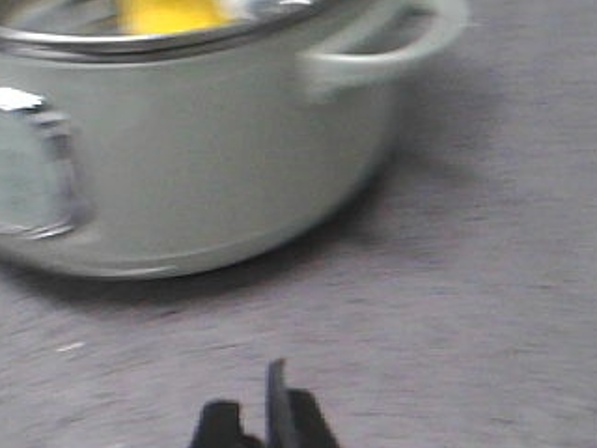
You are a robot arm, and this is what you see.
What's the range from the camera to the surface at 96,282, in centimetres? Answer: Roughly 42.9 cm
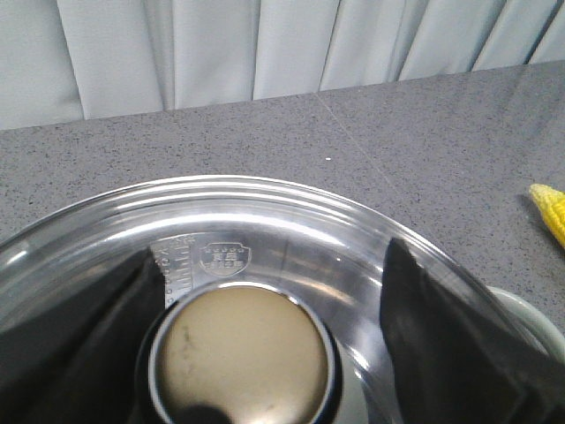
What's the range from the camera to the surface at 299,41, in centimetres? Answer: Roughly 49.5 cm
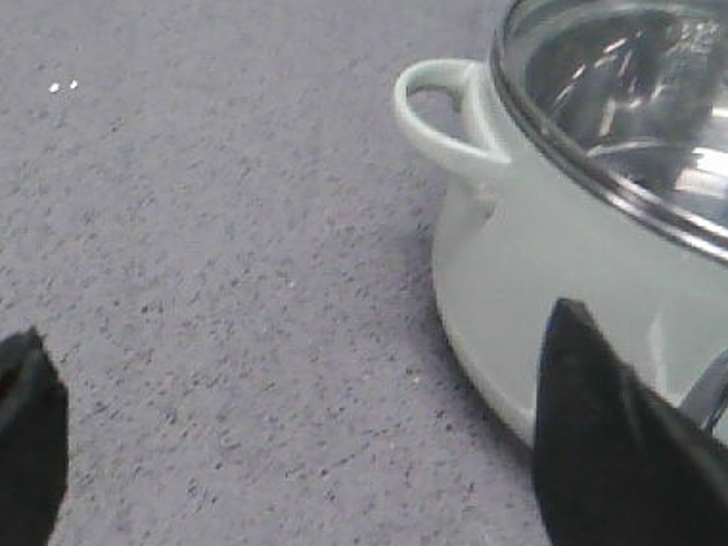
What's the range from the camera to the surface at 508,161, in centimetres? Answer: Roughly 32.6 cm
